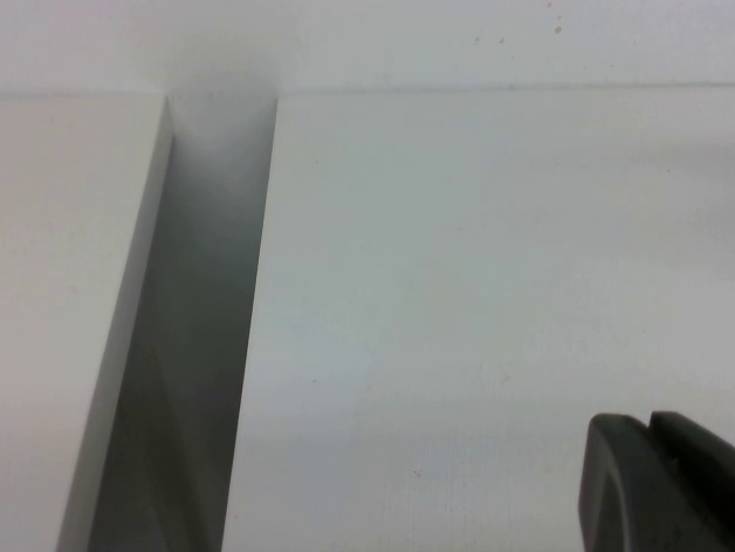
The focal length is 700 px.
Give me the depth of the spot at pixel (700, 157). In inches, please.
19.9 in
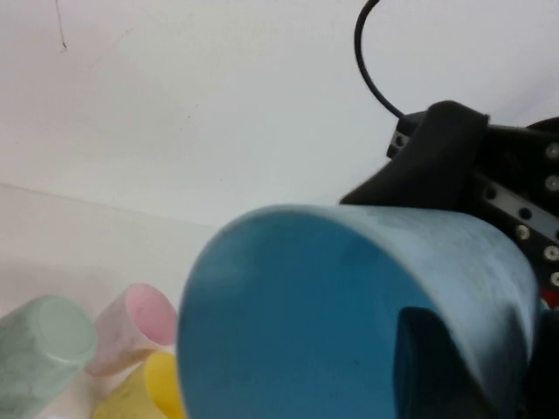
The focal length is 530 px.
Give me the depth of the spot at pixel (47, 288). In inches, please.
23.3 in
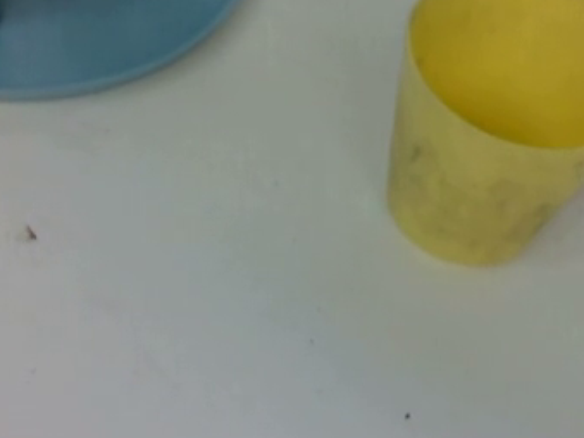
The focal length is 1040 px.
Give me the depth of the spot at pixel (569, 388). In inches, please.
13.7 in
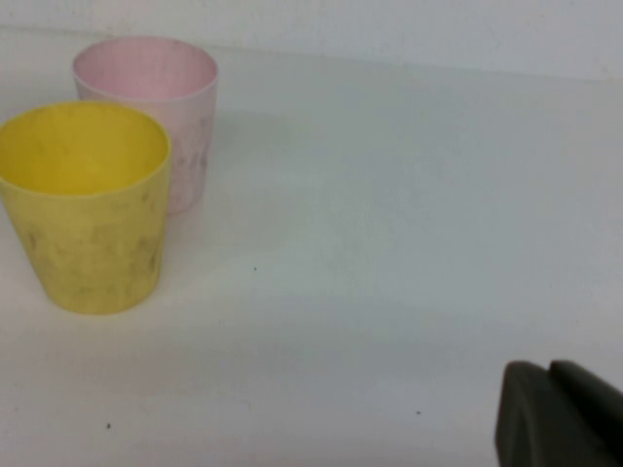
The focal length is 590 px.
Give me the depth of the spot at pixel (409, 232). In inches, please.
14.7 in
